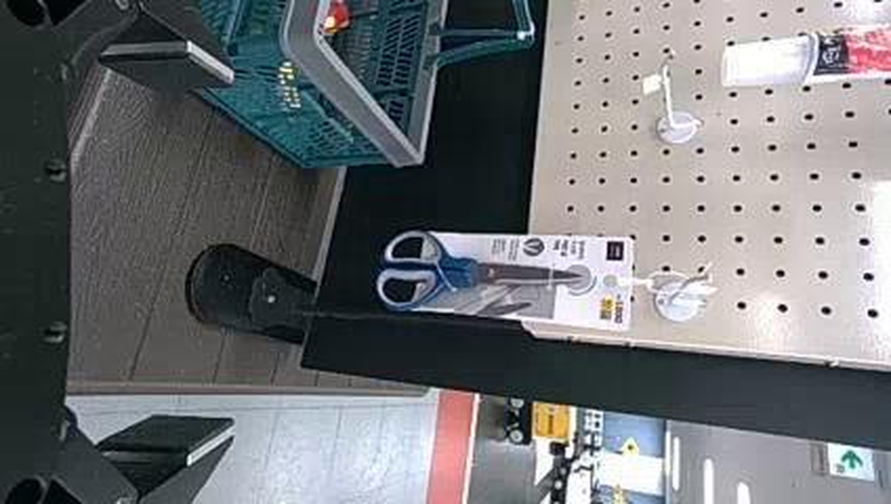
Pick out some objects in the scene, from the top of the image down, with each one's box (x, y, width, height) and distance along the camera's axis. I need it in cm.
teal plastic shopping basket: [200, 0, 334, 168]; 37.7 cm
white pegboard hook: [643, 50, 59, 95]; 43.4 cm
blue-handled scissors: [376, 231, 206, 80]; 38.9 cm
white pegboard hook: [656, 265, 61, 56]; 39.1 cm
green exit sign: [826, 443, 50, 40]; 398.0 cm

